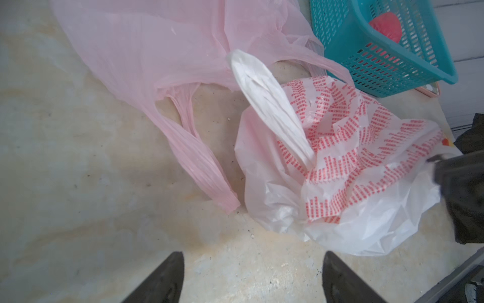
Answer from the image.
- How far in front of the end effector tip, along its axis, is the teal basket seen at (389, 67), in centimeters? Roughly is fine. Number only.
= 24
- Using the camera on my hand, how far up or down is the teal basket from where I point, in centimeters? Roughly is fine. Number only. Count up as positive.
= 9
- How much do the fingers need to go left or right to get in line with the teal basket, in centimeters? Roughly is fine. Number only. Positive means right.
= 23
